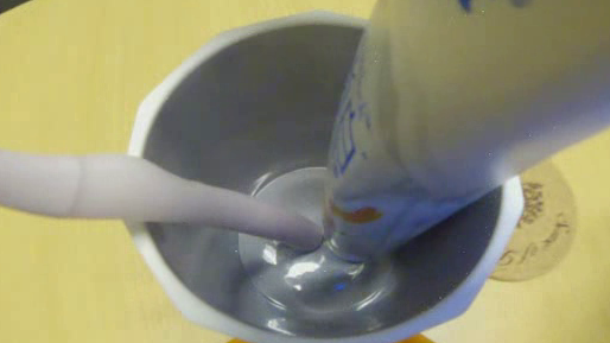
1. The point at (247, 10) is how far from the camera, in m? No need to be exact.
approx. 0.28 metres
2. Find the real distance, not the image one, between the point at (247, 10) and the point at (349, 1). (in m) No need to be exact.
approx. 0.08 metres
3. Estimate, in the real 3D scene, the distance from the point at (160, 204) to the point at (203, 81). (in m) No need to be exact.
approx. 0.04 metres
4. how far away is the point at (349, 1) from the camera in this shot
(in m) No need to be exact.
approx. 0.28 metres
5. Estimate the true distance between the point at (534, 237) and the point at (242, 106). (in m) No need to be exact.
approx. 0.18 metres
